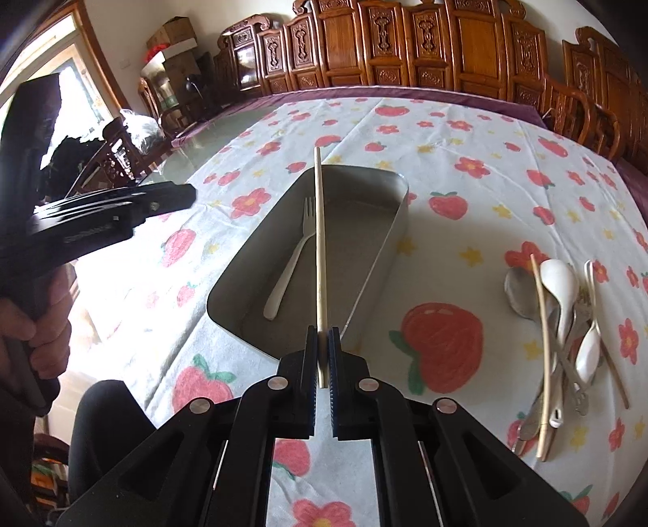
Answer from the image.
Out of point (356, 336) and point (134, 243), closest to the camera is point (356, 336).
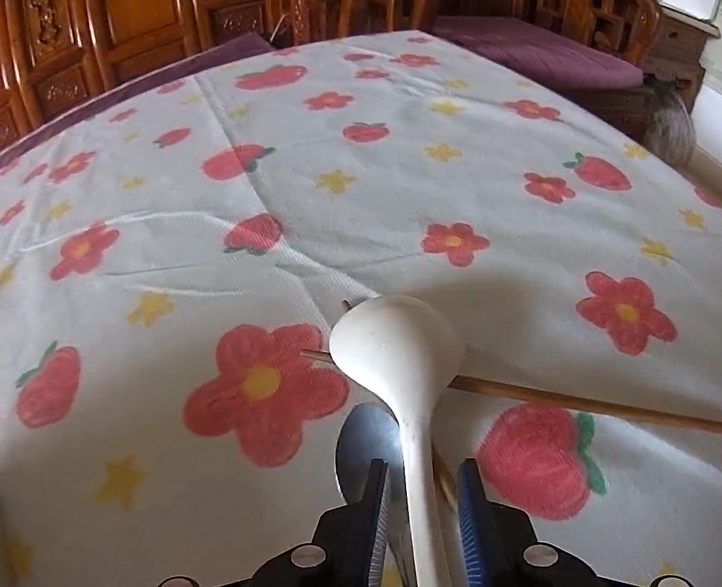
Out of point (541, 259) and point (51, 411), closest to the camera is point (51, 411).
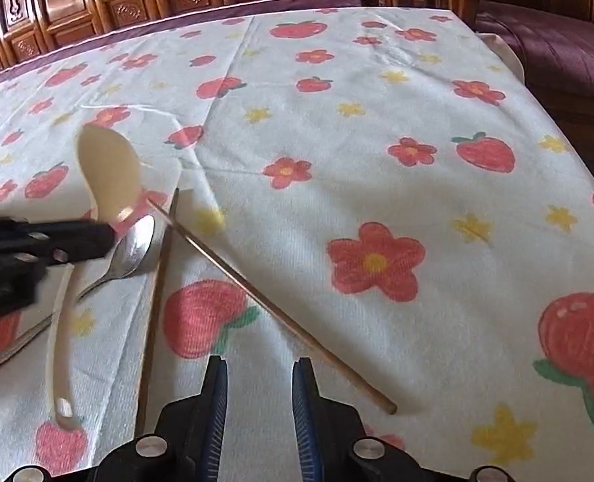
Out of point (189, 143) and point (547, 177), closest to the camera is point (547, 177).
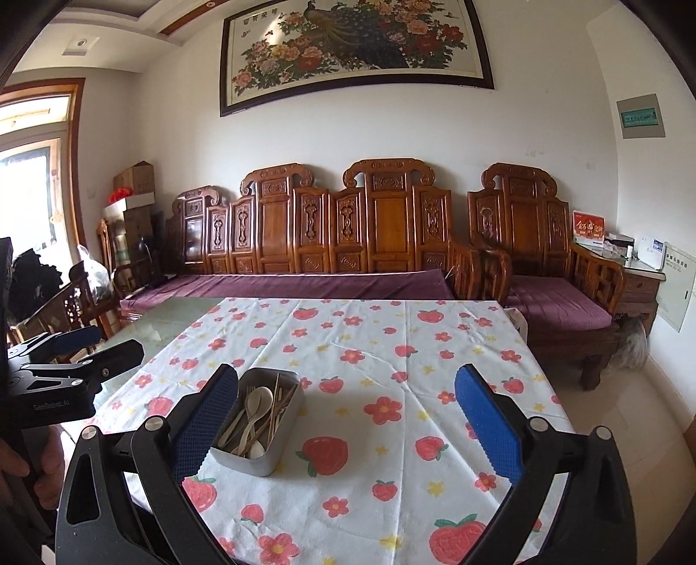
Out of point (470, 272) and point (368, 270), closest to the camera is point (470, 272).
